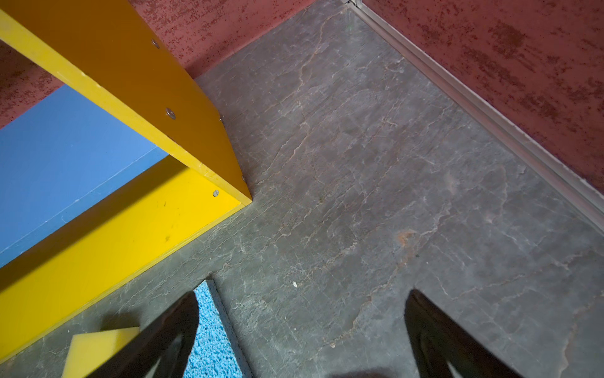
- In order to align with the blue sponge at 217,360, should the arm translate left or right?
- Left.
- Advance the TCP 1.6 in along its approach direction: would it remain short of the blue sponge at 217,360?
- Yep.
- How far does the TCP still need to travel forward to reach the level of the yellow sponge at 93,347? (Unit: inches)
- About 3.1 in.
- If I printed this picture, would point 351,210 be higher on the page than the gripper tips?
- Yep.
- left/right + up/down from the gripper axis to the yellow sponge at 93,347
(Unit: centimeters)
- Left 24.2 cm, down 18.2 cm.
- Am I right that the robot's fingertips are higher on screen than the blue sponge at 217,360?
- Yep.
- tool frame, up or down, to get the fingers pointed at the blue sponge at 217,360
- Down.
